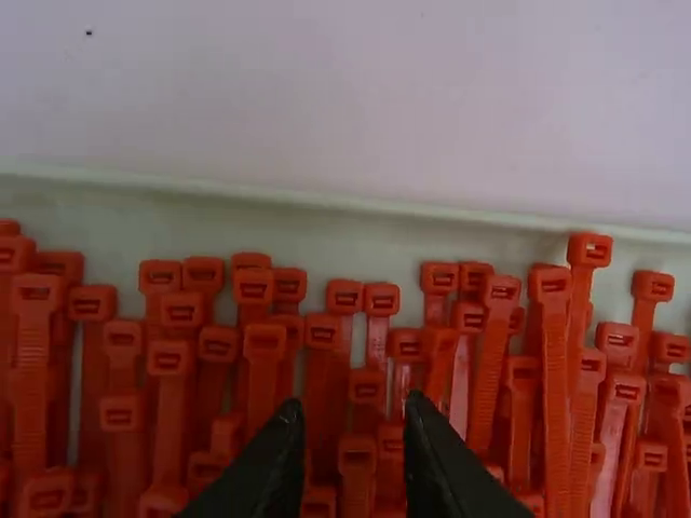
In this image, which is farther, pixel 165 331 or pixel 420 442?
pixel 165 331

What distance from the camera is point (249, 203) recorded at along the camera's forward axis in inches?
4.26

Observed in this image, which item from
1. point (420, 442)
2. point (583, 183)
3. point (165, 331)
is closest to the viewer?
point (420, 442)

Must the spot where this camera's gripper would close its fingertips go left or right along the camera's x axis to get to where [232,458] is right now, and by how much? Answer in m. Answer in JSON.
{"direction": "left", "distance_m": 0.029}

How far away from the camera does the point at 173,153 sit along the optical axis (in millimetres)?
109

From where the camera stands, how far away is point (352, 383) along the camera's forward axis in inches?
4.21

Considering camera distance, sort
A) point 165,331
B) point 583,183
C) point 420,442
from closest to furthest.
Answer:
point 420,442 → point 165,331 → point 583,183

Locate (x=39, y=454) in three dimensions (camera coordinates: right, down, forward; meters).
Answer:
(-0.070, 0.042, 0.092)

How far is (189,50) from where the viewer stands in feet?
0.366

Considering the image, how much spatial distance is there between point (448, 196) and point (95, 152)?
9.4cm

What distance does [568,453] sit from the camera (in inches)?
4.19

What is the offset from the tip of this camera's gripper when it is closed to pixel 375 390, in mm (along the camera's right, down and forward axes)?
(5, -2, 13)

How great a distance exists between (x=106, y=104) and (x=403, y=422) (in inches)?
4.44

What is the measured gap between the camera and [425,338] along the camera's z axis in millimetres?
109

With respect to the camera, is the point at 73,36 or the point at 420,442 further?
the point at 73,36

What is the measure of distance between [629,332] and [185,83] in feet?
0.450

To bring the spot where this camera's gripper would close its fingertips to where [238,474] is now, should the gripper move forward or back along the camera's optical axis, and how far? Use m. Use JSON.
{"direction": "back", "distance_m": 0.034}

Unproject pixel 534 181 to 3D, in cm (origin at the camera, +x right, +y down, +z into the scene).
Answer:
(5.3, -2.4, 12.3)

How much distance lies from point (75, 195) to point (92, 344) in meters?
0.036

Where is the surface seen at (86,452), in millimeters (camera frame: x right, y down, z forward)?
(-64, 45, 100)

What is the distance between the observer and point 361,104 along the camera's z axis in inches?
4.63

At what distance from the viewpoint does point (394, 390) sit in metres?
0.111

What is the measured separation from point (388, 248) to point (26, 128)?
0.316 feet

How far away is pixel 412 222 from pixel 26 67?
10.6 cm

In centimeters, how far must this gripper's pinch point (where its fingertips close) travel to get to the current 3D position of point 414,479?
1.8

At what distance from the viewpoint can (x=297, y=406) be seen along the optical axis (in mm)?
85
